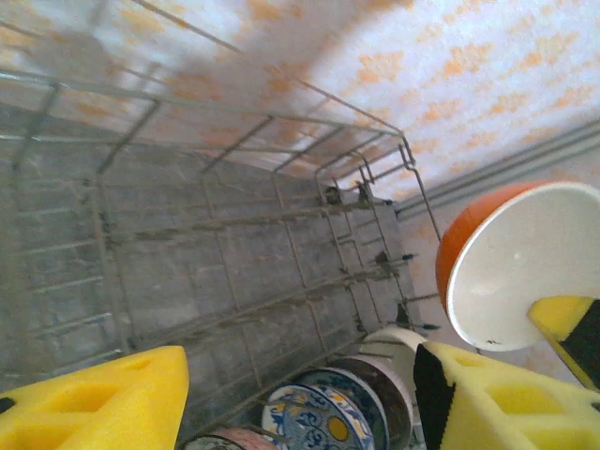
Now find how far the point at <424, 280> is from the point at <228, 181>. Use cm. 50.0 cm
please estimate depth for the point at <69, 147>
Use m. 0.357 m
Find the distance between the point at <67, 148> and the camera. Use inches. 14.0 in
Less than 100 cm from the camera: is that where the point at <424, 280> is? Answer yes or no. Yes
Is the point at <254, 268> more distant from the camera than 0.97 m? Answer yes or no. No
